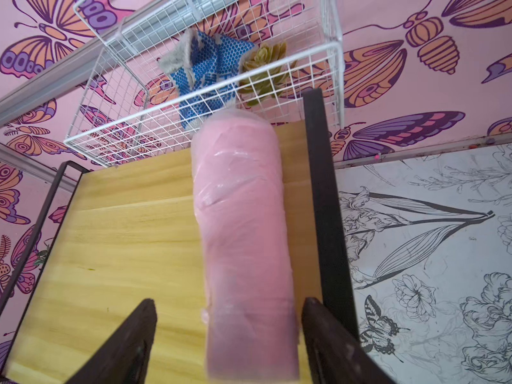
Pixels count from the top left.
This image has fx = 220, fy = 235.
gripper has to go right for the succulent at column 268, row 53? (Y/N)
Y
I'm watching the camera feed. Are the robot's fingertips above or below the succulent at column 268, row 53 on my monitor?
In the 2D image, the robot's fingertips are below the succulent at column 268, row 53.
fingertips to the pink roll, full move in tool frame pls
Roughly 0.009 m right, 0.001 m down and 0.014 m back.
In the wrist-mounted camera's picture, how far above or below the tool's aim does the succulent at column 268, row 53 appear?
A correction of 0.103 m up.
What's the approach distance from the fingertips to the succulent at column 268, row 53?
Roughly 0.179 m ahead of the tips.
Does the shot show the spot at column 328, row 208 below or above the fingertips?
The spot at column 328, row 208 appears above the fingertips in the shot.
